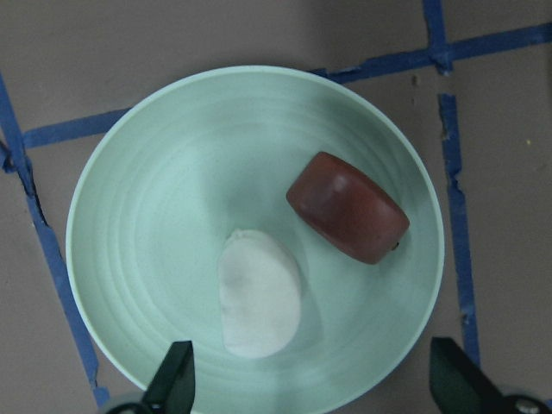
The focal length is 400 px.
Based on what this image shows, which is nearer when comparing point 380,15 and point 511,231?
point 380,15

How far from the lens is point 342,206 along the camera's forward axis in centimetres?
19.4

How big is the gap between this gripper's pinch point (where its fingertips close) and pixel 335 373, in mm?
94

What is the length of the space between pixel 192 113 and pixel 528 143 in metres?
0.189

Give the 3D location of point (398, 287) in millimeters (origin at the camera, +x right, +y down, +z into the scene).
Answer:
(69, 46, 231)

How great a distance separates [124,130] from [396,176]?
0.142m

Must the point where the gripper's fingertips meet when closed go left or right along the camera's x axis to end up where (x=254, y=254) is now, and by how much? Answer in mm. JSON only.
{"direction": "left", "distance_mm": 24}

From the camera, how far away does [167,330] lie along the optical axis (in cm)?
23.9

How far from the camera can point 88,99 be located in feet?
0.706

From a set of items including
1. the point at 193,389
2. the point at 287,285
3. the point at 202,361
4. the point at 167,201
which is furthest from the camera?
the point at 202,361

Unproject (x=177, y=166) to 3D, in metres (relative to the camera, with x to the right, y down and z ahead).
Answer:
(-0.055, -0.023, 0.219)

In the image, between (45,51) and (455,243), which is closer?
(45,51)

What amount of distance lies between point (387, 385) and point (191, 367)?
0.553 feet

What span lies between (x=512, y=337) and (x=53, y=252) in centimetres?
29.0

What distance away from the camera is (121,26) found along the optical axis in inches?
8.17

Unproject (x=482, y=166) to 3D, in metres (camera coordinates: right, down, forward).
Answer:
(0.118, -0.025, 0.231)

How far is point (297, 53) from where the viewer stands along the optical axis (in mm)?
213

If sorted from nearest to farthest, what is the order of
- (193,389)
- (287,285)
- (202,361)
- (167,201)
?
(193,389) → (287,285) → (167,201) → (202,361)

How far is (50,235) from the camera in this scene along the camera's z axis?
233 mm

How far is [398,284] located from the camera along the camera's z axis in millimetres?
231

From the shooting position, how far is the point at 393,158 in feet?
0.698

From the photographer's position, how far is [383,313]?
0.236 meters

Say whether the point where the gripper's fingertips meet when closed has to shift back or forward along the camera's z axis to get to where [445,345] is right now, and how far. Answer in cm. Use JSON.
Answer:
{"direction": "back", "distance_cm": 2.2}

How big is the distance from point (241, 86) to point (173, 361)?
0.432 feet

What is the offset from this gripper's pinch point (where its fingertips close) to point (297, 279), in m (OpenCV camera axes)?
(-0.002, -0.020, 0.051)

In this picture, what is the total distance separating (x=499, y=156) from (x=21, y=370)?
0.320 metres
